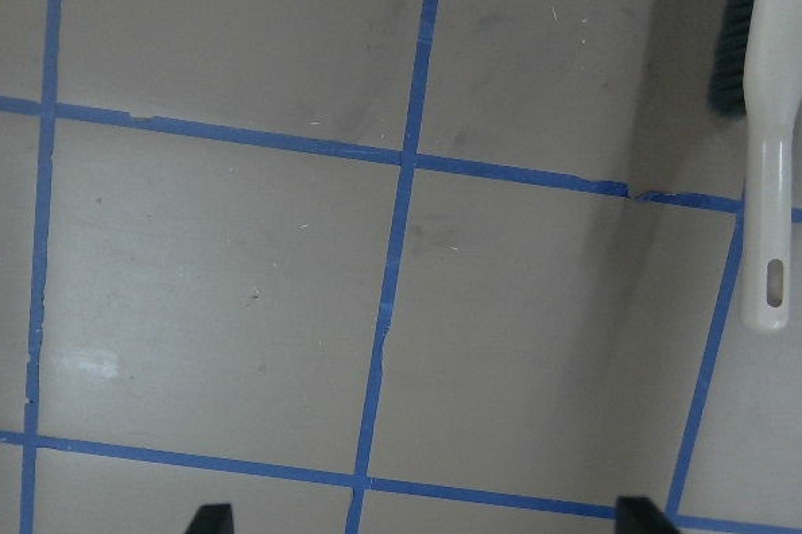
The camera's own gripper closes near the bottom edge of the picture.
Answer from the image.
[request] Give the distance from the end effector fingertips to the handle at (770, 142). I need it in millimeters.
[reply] 333 millimeters.
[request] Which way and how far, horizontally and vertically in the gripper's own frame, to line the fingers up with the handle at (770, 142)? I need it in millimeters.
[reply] Right by 218 millimeters; up by 122 millimeters.
